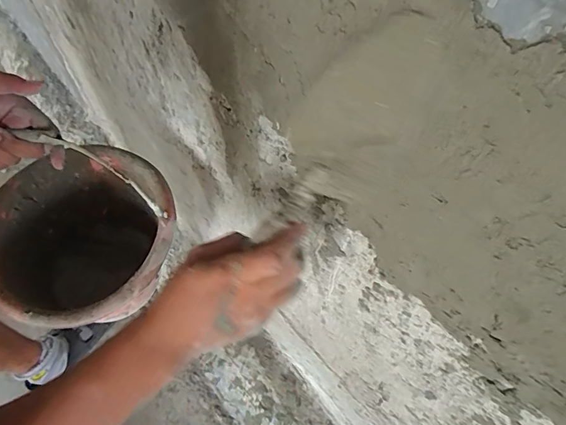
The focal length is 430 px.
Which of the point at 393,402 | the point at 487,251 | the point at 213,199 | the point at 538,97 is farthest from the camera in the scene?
the point at 213,199

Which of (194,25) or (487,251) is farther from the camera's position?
(194,25)

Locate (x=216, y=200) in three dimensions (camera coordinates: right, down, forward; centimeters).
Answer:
(-12.1, -2.1, 77.0)

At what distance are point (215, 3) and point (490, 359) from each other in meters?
0.39

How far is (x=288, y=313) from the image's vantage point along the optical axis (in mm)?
792

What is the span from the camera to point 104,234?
80.4 centimetres

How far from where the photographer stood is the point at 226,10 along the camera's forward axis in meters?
0.39

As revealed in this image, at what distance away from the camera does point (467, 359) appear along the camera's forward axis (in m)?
0.39

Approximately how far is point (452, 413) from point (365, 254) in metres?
0.20

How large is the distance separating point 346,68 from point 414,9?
0.206ft

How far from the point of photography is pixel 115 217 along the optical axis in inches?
32.26

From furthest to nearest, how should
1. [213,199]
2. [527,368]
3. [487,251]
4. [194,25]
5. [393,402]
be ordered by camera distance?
[213,199], [393,402], [194,25], [527,368], [487,251]

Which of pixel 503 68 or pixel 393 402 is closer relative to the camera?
pixel 503 68

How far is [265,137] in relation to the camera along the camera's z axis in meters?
0.47

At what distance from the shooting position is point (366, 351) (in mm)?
576

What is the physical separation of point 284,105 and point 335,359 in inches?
18.93

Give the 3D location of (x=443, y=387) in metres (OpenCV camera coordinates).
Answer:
(0.167, 0.183, 0.456)

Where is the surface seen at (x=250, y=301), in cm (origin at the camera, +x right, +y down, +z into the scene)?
(-2.6, 7.1, 34.0)

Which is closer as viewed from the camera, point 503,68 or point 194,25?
point 503,68

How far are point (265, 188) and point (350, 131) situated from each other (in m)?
0.25

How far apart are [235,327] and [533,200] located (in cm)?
23.4

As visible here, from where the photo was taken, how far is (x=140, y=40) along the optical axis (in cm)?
63.3

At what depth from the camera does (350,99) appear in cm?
29.5
